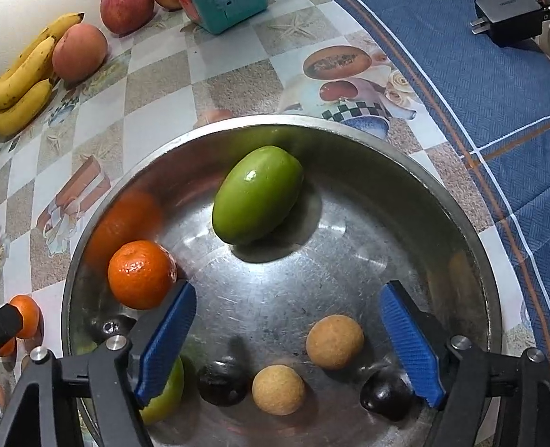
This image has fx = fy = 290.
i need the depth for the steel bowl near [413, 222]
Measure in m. 0.135
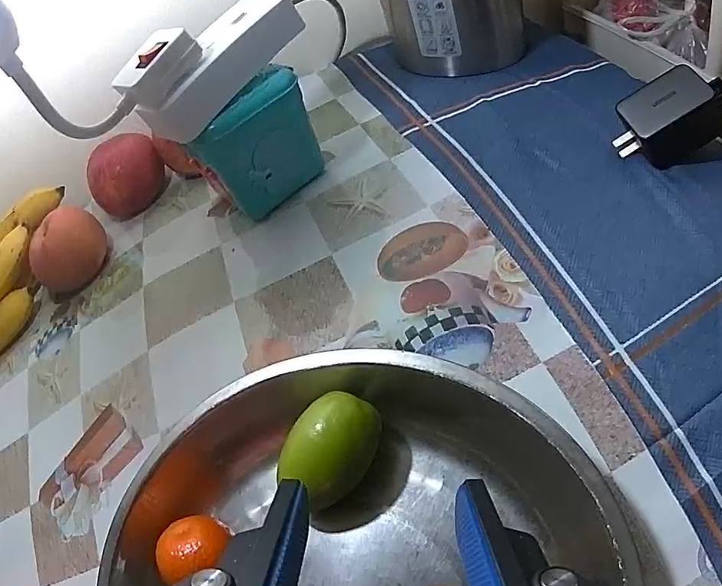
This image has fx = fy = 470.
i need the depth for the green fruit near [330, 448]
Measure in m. 0.182
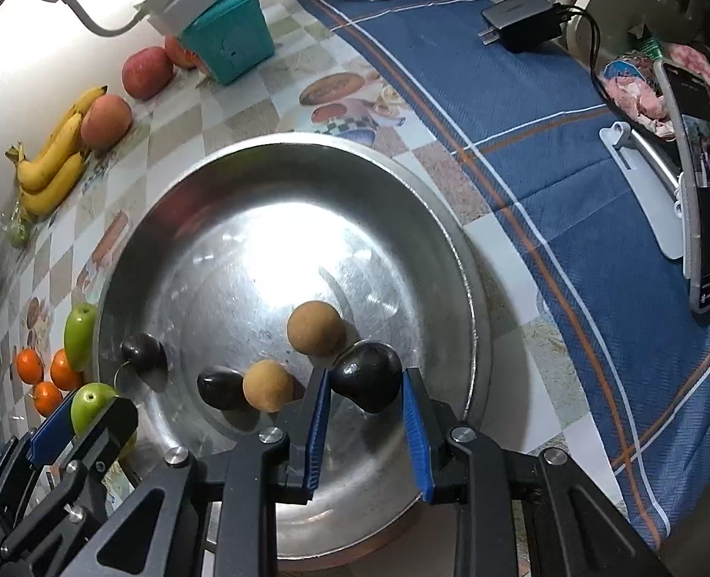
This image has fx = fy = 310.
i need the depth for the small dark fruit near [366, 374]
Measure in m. 0.114
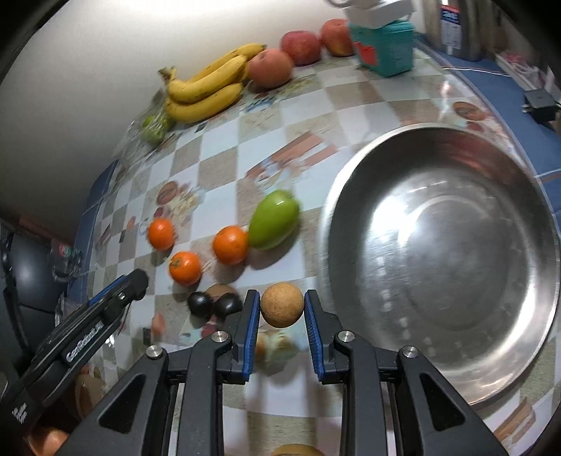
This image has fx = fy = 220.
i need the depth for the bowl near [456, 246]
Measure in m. 0.135
